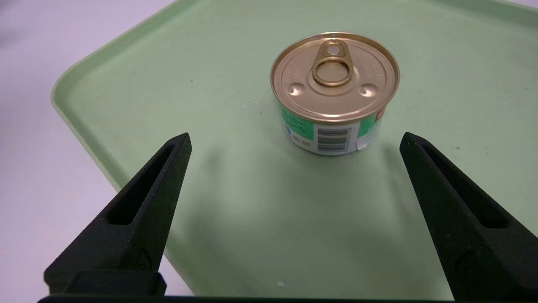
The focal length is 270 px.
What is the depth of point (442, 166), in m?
0.095
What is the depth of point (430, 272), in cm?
12.0
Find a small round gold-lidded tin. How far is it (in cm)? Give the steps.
Location: (335, 72)
Endpoints: (302, 147), (354, 34)
Size in the image = sqrt((354 - 302)^2 + (147 - 34)^2) = 124 px
Physical size: about 7.1 cm
Distance = focal length * physical size / size in the image = 270 * 7.1 / 124 = 15.5 cm
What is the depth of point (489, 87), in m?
0.168
